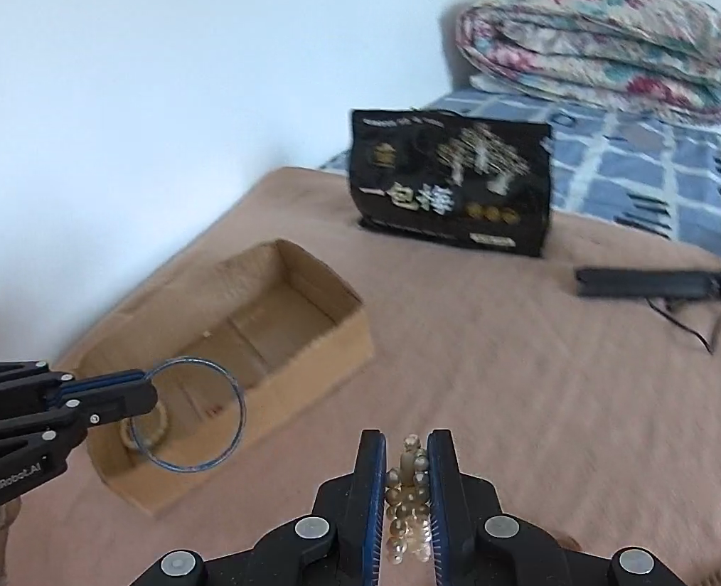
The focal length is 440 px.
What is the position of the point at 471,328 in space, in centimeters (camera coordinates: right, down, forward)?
(10.1, 3.2, 39.0)

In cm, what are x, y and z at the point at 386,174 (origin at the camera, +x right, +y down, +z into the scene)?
(2.8, -13.6, 49.1)

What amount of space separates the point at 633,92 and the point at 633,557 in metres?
1.083

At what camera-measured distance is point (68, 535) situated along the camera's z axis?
0.945 feet

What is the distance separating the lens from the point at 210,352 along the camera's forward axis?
16.69 inches

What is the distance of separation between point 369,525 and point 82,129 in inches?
22.42

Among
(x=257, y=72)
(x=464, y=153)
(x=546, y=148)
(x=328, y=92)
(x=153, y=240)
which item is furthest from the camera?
(x=328, y=92)

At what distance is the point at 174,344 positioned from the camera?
16.82 inches

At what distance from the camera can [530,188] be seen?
16.38 inches

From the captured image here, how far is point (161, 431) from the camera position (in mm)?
346

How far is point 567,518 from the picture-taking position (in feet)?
0.782

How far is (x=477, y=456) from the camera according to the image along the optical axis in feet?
0.958

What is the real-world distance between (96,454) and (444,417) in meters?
0.280

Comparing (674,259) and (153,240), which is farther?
(153,240)

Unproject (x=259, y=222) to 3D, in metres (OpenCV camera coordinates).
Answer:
(-0.147, -0.102, 0.621)

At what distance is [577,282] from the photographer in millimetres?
414

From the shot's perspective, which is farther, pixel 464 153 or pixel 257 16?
pixel 257 16

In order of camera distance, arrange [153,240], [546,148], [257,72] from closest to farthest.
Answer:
1. [546,148]
2. [153,240]
3. [257,72]

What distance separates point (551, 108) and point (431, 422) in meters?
0.862

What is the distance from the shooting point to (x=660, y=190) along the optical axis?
55.7 cm

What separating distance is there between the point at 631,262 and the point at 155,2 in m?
0.681

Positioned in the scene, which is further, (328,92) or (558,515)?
(328,92)

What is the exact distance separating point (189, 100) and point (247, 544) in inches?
22.12
